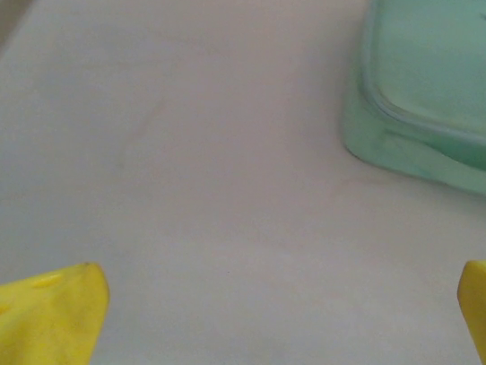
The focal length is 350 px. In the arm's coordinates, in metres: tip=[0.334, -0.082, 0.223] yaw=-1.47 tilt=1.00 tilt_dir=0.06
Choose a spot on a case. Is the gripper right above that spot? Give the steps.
Case: at (465, 78)
Spot straight below the gripper: (265, 335)
Gap right in the picture ≈ 0.163 m
Gap up in the picture ≈ 0.184 m
Picture right, in the arm's axes = (cos(yaw), sin(yaw)) = (cos(-1.47), sin(-1.47)) = (0.101, -0.995)
Picture up, in the arm's axes = (-sin(yaw), cos(yaw)) = (0.995, 0.101)
Move = gap right × picture right + gap up × picture up = 0.163 × (0.101, -0.995) + 0.184 × (0.995, 0.101) = (0.200, -0.144) m
Goal = tip + move = (0.334, -0.082) + (0.200, -0.144) = (0.534, -0.226) m
Length of the move = √(0.200² + (-0.144)²) = 0.246 m
Lined up (within 0.02 m)? 0.246 ≥ 0.02, so no
